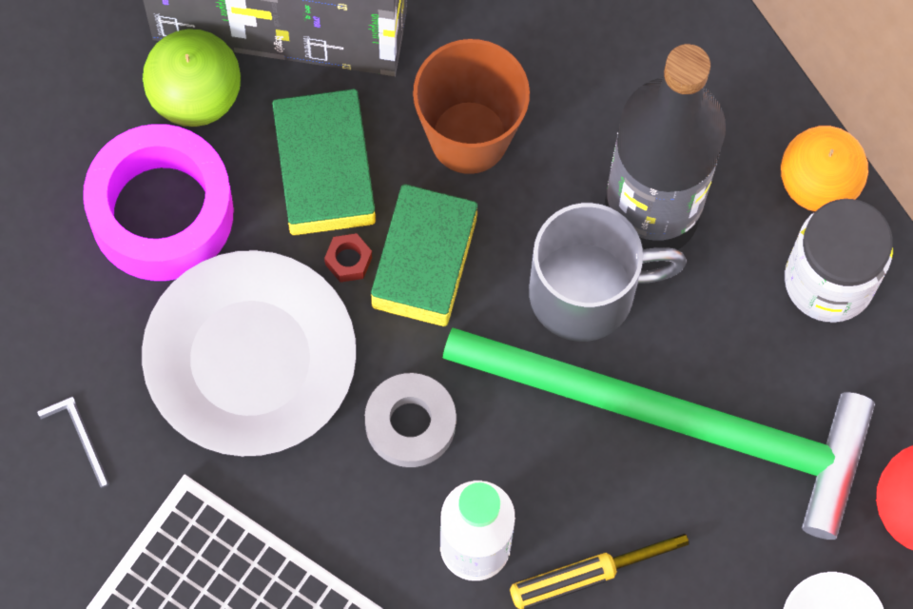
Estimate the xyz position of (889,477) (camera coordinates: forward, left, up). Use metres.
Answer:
(1.984, -0.322, -0.128)

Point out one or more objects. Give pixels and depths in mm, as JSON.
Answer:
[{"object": "hammer", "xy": [694, 421], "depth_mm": 2028}, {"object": "jar", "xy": [839, 260], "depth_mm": 1988}]

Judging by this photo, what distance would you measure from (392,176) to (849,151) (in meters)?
0.358

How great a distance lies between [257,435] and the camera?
6.671 feet

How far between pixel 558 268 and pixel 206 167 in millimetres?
284

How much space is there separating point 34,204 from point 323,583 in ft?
1.261

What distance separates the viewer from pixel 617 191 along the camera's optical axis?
2010mm

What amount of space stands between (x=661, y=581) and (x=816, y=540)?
0.123 metres

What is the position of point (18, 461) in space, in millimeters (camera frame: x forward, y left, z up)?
(2038, 334, -119)

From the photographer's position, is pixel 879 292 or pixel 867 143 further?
pixel 867 143

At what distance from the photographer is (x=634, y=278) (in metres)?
1.992

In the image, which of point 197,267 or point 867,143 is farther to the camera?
point 867,143

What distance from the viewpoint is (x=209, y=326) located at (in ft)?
6.783

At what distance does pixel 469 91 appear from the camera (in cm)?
211.0

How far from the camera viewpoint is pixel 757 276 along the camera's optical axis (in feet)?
6.855

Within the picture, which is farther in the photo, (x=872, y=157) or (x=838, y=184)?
(x=872, y=157)

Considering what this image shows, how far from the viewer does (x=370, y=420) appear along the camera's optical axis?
2.031 meters

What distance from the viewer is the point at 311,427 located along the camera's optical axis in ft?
6.659
